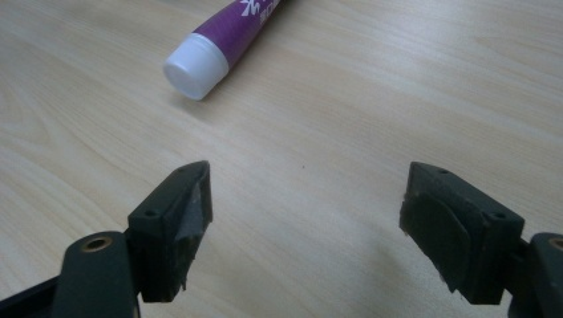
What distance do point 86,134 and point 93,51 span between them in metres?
0.08

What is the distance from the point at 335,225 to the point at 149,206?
0.09m

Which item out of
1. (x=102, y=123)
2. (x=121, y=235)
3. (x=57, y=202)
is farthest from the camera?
(x=102, y=123)

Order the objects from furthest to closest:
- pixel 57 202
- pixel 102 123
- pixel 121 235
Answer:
1. pixel 102 123
2. pixel 57 202
3. pixel 121 235

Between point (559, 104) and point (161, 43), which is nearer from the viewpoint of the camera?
point (559, 104)

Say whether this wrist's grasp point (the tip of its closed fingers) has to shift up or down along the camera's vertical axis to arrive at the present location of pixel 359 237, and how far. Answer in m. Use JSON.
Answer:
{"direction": "down", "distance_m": 0.028}

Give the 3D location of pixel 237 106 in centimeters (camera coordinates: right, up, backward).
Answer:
(-2.5, 3.0, -16.7)

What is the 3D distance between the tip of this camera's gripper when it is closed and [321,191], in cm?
2.9

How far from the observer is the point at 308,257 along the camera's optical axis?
0.403 feet

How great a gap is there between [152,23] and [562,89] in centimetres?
26.4

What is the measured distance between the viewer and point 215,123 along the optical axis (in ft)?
0.53

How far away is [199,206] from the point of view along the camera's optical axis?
0.281ft

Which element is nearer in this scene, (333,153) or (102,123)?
(333,153)

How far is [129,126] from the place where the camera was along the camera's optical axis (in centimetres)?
16.6

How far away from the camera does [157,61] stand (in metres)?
0.19

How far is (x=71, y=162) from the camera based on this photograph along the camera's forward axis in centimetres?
15.6

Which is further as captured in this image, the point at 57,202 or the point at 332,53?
the point at 332,53

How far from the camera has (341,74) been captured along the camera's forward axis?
0.569ft

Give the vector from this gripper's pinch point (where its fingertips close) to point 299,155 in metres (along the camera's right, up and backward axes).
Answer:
(0.001, 0.008, -0.036)

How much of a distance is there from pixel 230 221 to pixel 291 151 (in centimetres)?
4.7

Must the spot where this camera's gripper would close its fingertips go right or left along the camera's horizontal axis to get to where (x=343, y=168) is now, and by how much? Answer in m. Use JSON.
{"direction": "right", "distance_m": 0.022}

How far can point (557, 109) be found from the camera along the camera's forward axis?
151 mm

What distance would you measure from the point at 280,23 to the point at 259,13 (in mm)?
37

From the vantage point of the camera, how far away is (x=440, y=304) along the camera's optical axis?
11.1 cm

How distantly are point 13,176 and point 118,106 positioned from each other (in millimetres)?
65

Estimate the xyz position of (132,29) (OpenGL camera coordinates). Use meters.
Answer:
(-0.110, 0.095, -0.211)

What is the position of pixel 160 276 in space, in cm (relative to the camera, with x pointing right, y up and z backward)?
(-2.8, -2.7, -6.6)
